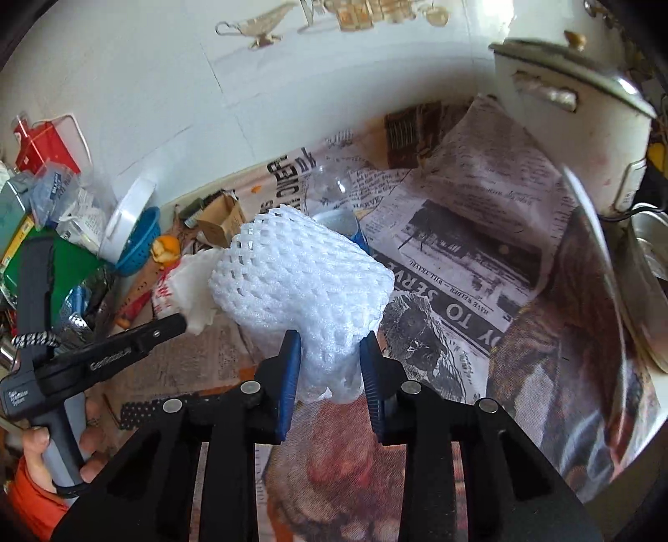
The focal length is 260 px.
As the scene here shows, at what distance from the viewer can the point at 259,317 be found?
134mm

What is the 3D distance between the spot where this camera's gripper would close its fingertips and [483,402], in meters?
0.082

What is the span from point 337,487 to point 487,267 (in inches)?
9.16

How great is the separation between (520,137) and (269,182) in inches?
15.32

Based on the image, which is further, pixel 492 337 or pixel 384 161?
pixel 384 161

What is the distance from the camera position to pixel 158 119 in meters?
0.310

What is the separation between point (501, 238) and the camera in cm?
22.2

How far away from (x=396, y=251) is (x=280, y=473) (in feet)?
0.772

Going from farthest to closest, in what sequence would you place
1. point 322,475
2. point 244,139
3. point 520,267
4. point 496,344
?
point 244,139 → point 520,267 → point 496,344 → point 322,475

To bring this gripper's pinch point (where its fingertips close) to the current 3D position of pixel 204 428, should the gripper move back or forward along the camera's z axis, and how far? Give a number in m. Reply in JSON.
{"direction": "back", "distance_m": 0.067}

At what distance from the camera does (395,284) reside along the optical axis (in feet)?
0.774

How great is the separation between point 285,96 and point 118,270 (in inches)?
15.75

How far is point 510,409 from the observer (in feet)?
0.446

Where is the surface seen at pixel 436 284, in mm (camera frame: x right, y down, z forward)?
(101, 8, 223)

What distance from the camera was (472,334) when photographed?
183 mm

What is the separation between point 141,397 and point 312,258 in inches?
11.31

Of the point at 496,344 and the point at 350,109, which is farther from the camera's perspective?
the point at 350,109

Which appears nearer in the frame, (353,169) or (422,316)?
(422,316)

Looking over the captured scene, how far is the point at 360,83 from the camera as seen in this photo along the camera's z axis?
31.3 cm

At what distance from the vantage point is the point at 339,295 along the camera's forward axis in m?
0.124

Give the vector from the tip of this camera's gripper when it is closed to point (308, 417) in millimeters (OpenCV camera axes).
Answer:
(-16, 76, 52)

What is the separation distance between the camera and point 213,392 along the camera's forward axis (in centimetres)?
21.4

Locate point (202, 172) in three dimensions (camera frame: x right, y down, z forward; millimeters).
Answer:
(-231, -192, 409)

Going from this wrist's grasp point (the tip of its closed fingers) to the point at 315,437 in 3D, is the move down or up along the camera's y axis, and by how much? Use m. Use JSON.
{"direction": "down", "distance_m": 0.088}

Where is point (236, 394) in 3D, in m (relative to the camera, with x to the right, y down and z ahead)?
(-0.029, 0.037, 0.071)

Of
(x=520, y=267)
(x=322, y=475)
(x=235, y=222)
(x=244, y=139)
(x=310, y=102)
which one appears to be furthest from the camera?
(x=244, y=139)

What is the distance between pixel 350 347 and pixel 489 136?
0.920 feet
